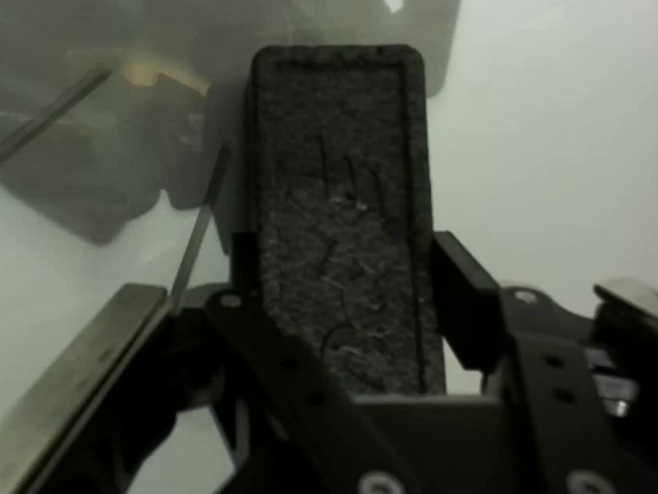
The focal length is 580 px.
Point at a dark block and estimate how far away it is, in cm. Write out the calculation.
Position in the image: (340, 183)
Opposite edges: (252, 228), (430, 215)
Apparent size = sqrt((430 - 252)**2 + (228 - 215)**2) = 178 px
Physical size ~ 4.8 cm
Depth = focal length * physical size / apparent size = 580 * 4.8 / 178 = 15.6 cm
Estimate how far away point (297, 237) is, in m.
0.16
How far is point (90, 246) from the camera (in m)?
0.18
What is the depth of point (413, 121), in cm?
16.6
